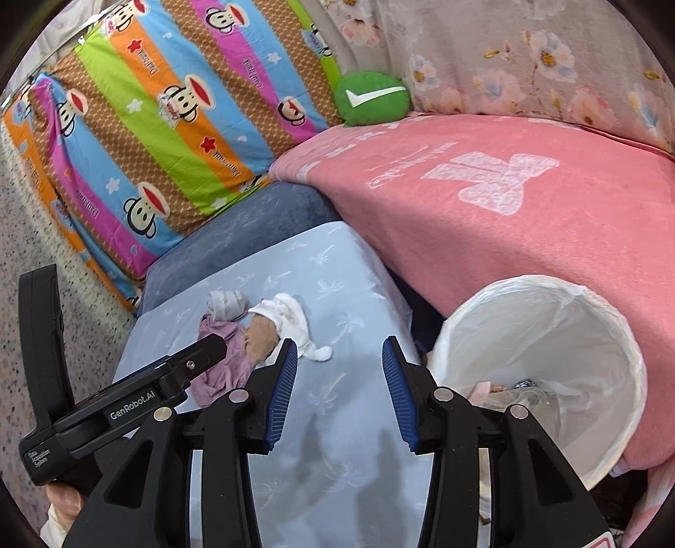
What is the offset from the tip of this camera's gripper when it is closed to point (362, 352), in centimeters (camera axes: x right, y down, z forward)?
(2.5, 4.2, 15.9)

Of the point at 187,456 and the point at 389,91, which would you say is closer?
the point at 187,456

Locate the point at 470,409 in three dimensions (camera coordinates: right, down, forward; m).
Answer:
(0.042, 0.040, 0.069)

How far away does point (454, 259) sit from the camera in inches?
15.50

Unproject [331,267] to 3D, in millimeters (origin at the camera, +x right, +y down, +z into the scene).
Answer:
(-13, -27, 428)

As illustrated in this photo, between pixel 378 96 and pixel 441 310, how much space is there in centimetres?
100.3

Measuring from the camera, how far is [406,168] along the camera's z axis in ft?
1.681

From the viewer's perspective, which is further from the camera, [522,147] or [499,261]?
[522,147]

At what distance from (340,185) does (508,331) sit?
0.503m

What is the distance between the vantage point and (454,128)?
0.651 m

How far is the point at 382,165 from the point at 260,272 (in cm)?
37.8

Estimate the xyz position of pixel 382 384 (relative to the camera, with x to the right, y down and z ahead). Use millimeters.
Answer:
(44, 102, 250)

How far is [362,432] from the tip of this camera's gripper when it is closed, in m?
0.140

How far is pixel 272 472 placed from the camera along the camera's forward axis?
21.0cm

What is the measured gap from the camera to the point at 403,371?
9.4 cm

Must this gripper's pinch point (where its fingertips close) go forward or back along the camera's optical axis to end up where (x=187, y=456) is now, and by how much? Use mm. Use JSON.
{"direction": "back", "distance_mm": 68}

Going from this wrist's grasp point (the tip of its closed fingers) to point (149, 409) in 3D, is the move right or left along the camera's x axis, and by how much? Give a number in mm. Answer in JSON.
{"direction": "left", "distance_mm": 93}

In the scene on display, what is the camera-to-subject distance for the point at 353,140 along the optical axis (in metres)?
0.853

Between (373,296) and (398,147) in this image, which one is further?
(398,147)

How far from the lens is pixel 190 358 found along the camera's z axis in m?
0.127

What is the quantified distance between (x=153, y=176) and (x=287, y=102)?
631 millimetres

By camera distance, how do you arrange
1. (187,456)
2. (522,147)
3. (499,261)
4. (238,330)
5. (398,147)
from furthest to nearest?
(398,147) > (522,147) > (238,330) > (499,261) > (187,456)

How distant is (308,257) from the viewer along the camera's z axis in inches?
18.70

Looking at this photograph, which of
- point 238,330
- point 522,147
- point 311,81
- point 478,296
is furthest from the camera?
point 311,81

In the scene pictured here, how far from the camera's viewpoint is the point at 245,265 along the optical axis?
543mm

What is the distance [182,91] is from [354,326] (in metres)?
1.030

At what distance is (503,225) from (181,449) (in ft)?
1.254
